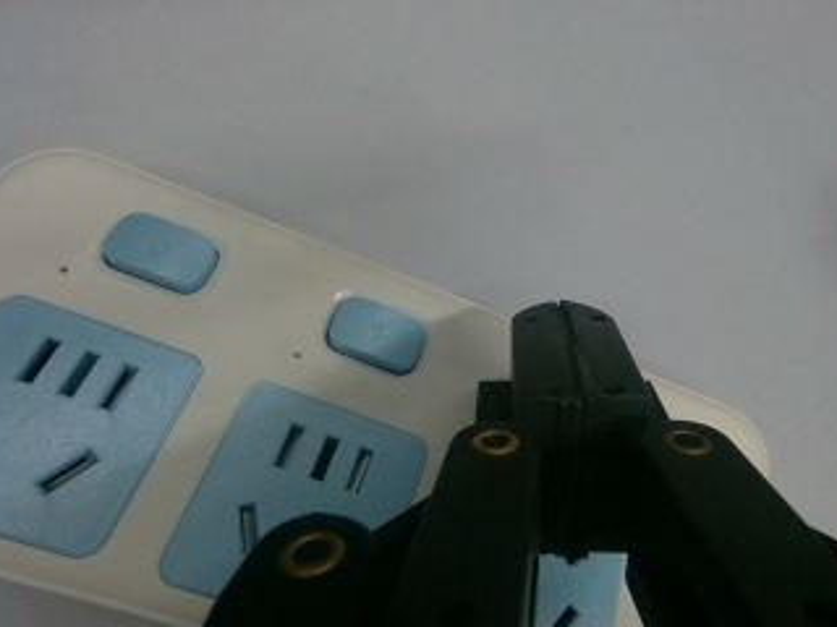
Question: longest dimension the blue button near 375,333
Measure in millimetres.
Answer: Roughly 19 millimetres.

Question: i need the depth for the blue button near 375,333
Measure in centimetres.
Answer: Roughly 11.1 centimetres.

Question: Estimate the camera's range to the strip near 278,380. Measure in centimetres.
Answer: Roughly 10.3 centimetres.

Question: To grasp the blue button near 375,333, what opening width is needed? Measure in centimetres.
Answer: Roughly 1.1 centimetres.

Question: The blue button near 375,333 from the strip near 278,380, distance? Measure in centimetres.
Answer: Roughly 2.0 centimetres.

